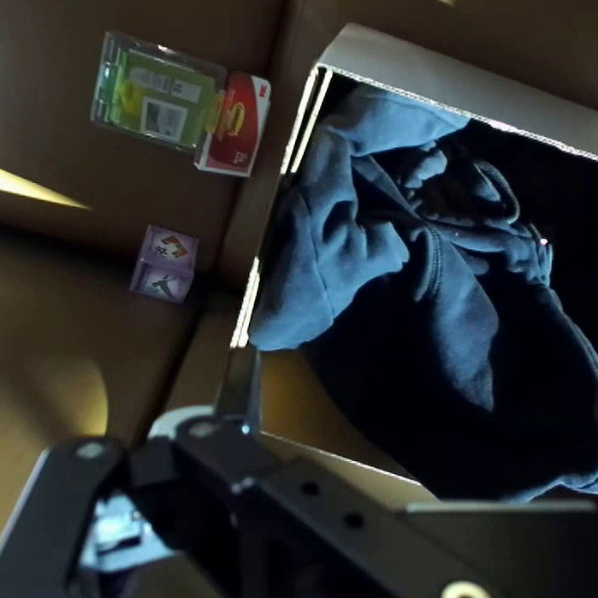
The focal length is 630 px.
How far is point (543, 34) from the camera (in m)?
0.645
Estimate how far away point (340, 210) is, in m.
0.447
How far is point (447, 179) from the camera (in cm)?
55.3
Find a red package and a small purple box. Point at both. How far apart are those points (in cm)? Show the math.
Red package: at (240, 123), depth ≈ 69.8 cm
Small purple box: at (166, 264), depth ≈ 73.3 cm
Difference in the image plane ≈ 18.0 cm
Depth difference = 73.3 - 69.8 = 3.5 cm
Total distance = sqrt(difference in the image plane^2 + depth difference^2) = sqrt(18.0^2 + 3.5^2) = 18.3 cm
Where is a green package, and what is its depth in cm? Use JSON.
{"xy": [158, 99], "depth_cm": 66.4}
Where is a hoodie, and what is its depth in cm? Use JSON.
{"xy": [381, 256], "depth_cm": 45.9}
